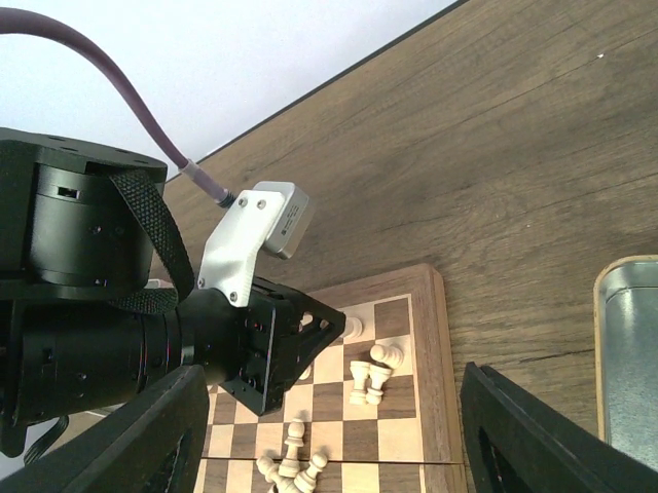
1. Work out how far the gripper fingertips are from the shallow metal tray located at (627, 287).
24.0 centimetres
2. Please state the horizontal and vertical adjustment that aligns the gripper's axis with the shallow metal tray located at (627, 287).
18.4 centimetres right / 5.6 centimetres down
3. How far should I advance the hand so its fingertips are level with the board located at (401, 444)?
12.2 centimetres
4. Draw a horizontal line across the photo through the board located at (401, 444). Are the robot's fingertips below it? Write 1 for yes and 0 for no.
0
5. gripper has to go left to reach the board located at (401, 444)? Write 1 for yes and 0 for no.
0
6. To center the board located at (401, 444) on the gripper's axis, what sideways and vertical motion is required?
4.8 centimetres right / 17.1 centimetres down
